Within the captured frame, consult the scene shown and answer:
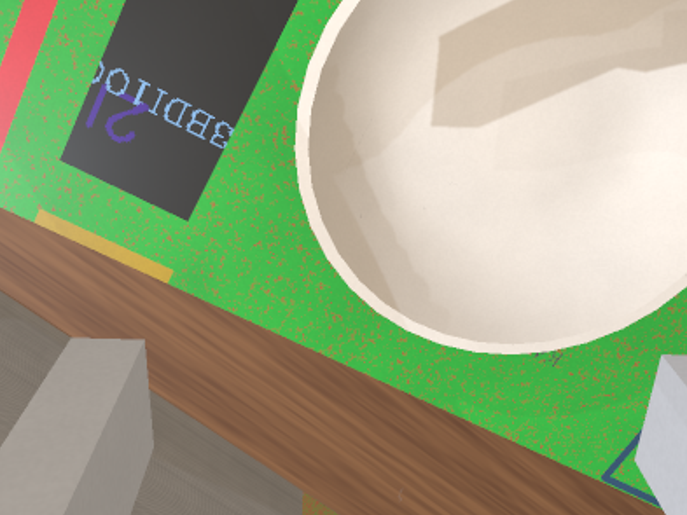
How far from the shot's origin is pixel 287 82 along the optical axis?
17.2 centimetres

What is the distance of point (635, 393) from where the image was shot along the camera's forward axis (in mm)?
214

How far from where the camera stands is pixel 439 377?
0.209 m

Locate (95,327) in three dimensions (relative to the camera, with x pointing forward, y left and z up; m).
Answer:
(0.200, 0.072, -0.020)

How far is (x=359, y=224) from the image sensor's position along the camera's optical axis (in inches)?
6.81

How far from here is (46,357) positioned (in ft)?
2.363

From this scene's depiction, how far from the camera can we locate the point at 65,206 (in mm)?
183

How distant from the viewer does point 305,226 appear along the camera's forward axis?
18.8cm

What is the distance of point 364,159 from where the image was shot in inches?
6.78
